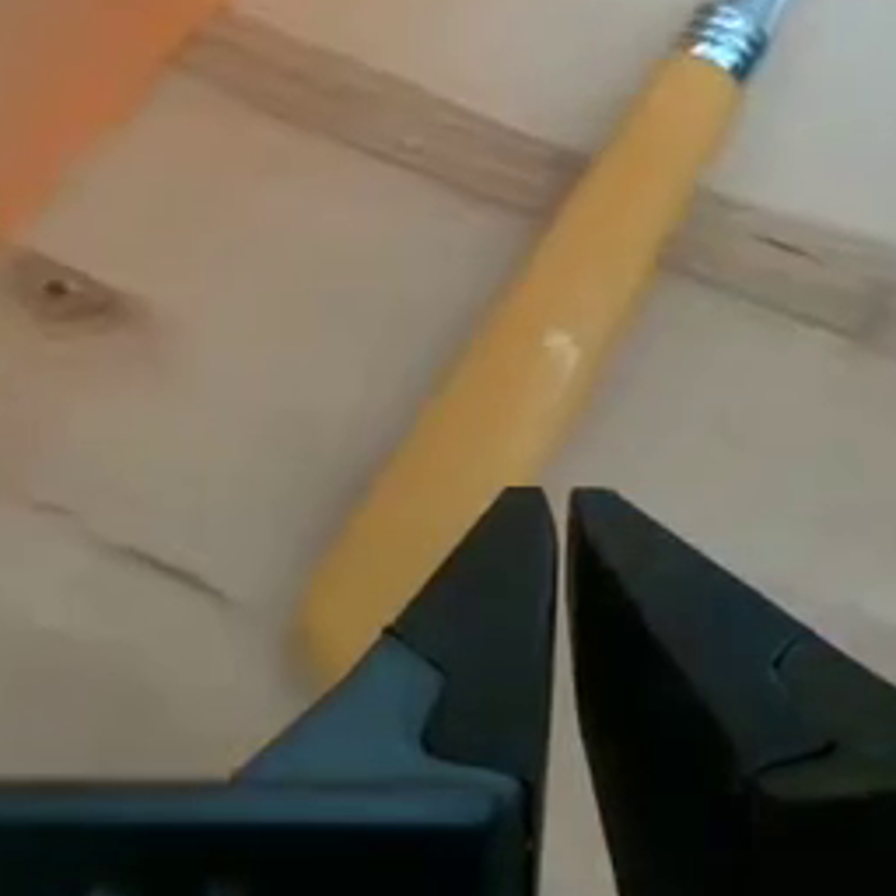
the orange handle at pixel column 484, row 442_width (centimetres) ... 1.7
range to the orange handle at pixel column 484, row 442 (centimetres) ... 15.1
